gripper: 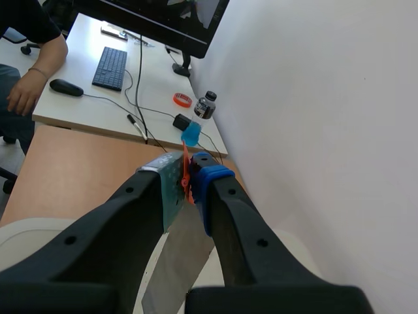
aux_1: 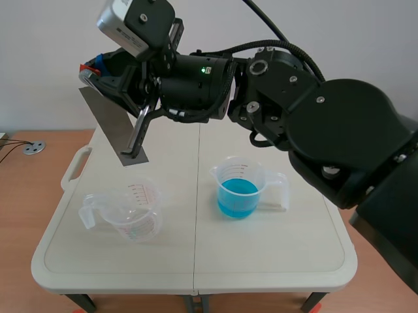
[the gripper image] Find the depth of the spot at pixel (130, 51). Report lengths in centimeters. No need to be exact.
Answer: 137
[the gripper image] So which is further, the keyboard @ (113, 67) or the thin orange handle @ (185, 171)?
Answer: keyboard
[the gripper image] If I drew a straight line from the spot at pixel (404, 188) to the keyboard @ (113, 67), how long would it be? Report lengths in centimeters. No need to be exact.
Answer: 115
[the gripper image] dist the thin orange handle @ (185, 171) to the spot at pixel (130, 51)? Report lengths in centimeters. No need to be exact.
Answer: 144
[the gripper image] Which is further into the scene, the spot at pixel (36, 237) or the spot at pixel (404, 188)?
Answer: spot at pixel (404, 188)
